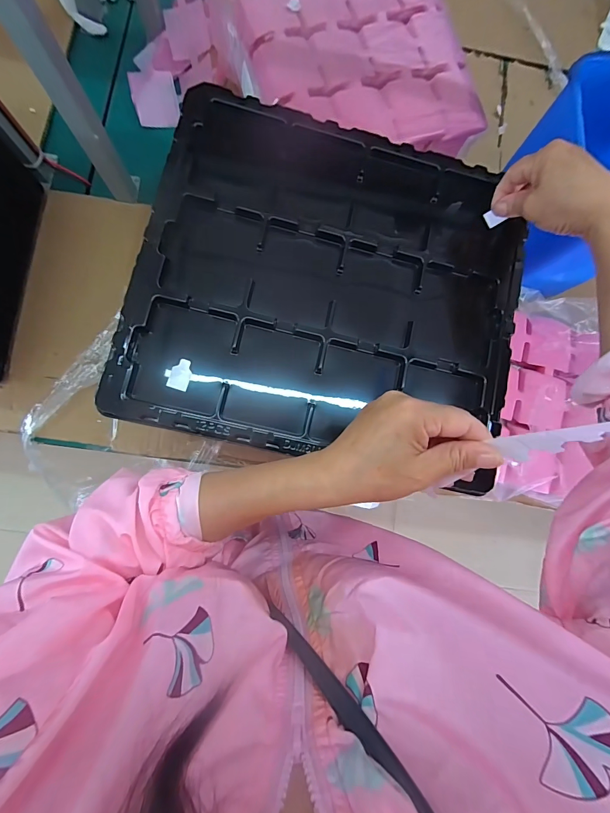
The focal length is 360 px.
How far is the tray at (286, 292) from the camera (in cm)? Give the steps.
Edge pixels: (138, 253), (510, 364)
Actual span ≈ 39.3 cm
Span in the image = √((510 - 138)² + (364 - 253)²) = 388 px
Distance from the camera = focal length · actual span / span in the image = 360 · 39.3 / 388 = 36.5 cm
